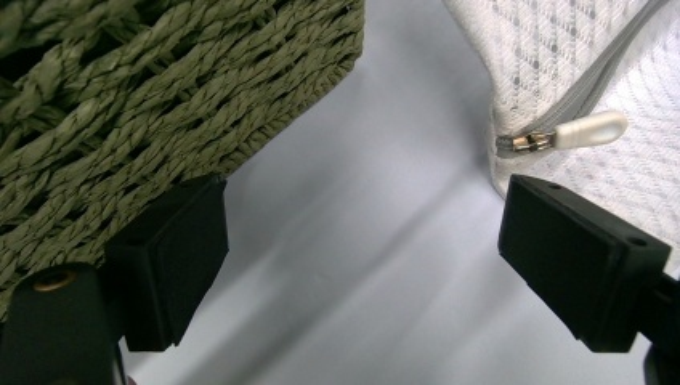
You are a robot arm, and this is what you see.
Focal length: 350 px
[request] what depth is point (x=199, y=63) at
(in m) A rough figure will do. Leave out the unit.
[reply] 0.08
[request] Is the camera closer to point (x=196, y=223) than to point (x=207, y=361)? Answer yes or no.
[reply] yes
[request] Under 0.3 m from the camera, point (x=489, y=198)? Answer yes or no.
[reply] yes
[request] How far from point (x=489, y=198) is point (x=199, y=63), in m? A rough figure will do. Leave out the unit.
[reply] 0.10
[request] From the camera's point of view, is point (x=659, y=44) more than 0.3 m away? Answer yes or no.
[reply] no
[request] Point (x=538, y=169) is how far from the camera, in m? A rough figure will do. Leave out the unit.
[reply] 0.12
